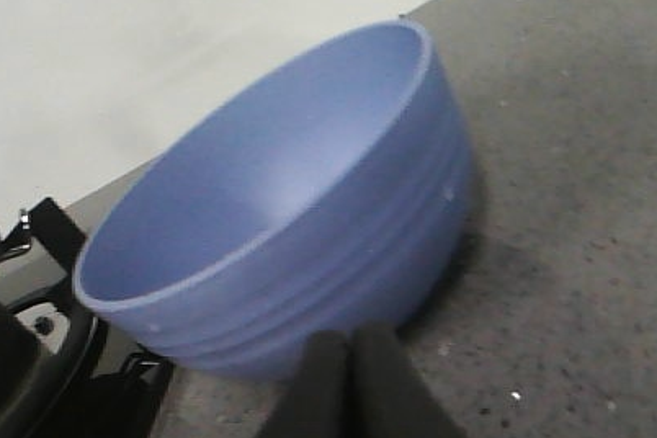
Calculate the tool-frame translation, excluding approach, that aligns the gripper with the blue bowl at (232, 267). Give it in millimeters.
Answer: left 31 millimeters, then down 27 millimeters
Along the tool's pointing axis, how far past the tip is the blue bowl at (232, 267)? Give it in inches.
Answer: 3.5 inches
